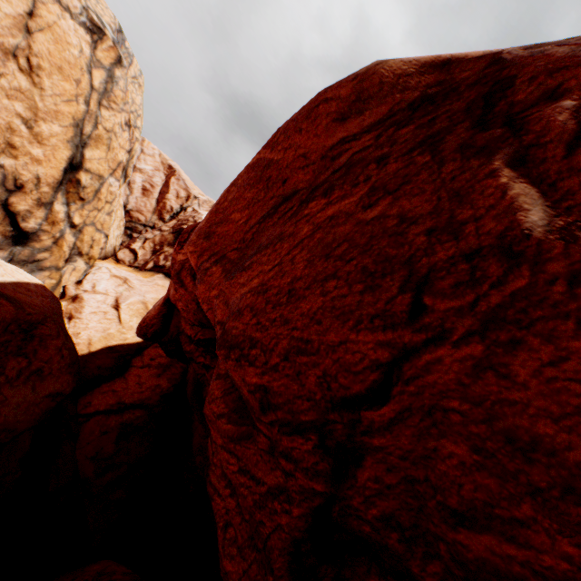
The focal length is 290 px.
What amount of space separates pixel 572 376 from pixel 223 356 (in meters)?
3.92

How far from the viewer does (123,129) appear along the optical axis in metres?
20.9

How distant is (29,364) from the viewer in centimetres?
612

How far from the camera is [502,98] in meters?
3.92

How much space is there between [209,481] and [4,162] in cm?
1847

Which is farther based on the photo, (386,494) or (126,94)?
(126,94)

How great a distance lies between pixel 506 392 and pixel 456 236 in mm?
1571

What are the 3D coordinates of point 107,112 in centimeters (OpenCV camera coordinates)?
(-1189, -1159, 1888)

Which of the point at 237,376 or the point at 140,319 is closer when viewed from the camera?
the point at 237,376

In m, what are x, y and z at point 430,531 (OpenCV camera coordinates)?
(1.44, 2.48, 2.98)

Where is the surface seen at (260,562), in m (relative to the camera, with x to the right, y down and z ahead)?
(-0.43, 3.88, 4.14)

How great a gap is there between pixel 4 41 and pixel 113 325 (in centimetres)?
1548

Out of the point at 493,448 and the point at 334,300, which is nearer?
the point at 493,448

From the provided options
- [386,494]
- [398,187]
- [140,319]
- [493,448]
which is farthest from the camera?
[140,319]

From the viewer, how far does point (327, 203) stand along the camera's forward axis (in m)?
4.29

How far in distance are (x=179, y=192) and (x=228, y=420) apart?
37963 mm

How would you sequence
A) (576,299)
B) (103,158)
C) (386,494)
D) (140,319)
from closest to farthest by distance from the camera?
(576,299)
(386,494)
(103,158)
(140,319)

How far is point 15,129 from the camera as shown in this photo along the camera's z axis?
1438 centimetres

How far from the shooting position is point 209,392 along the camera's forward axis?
5953mm

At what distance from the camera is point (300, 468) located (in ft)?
12.4

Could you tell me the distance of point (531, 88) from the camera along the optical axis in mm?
3744

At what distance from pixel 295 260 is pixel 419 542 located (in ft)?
11.4

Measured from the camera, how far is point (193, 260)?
254 inches
